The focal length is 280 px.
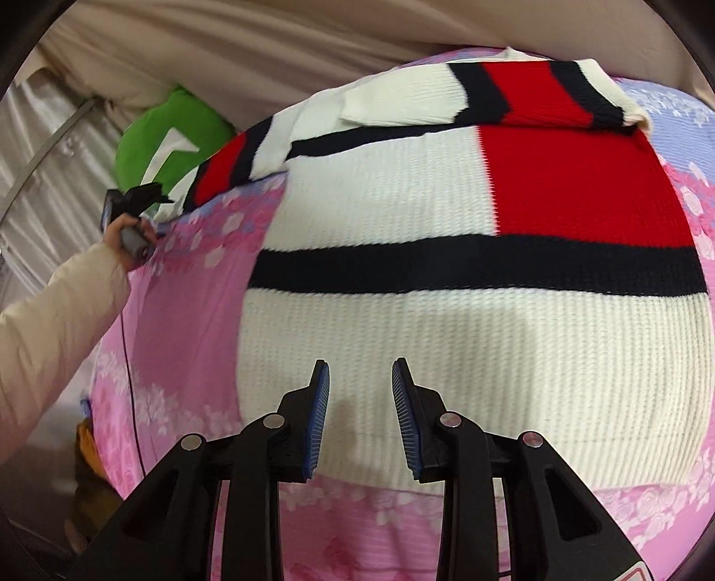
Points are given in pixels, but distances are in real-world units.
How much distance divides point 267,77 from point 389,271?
0.486 m

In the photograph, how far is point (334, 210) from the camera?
0.839ft

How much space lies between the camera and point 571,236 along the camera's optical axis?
15.6 centimetres

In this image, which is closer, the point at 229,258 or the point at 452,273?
the point at 452,273

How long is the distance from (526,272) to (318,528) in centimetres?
24.3

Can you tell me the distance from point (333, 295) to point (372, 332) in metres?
0.047

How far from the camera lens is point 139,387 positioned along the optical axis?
28.8 centimetres

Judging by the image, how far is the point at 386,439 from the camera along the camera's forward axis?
167 mm

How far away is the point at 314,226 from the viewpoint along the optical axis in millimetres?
260

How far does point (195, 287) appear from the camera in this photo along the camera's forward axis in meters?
0.315

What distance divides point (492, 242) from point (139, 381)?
461 millimetres

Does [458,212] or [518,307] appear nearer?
[518,307]

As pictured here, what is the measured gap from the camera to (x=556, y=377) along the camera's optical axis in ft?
0.426

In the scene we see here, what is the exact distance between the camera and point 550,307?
0.148 m

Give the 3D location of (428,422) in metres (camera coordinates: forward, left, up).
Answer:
(0.078, -0.022, -0.040)

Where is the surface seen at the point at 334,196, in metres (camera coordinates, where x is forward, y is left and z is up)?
(0.263, 0.023, 0.100)

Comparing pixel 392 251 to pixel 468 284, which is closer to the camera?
pixel 468 284

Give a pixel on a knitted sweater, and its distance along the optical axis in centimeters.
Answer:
(447, 250), 19.3 centimeters
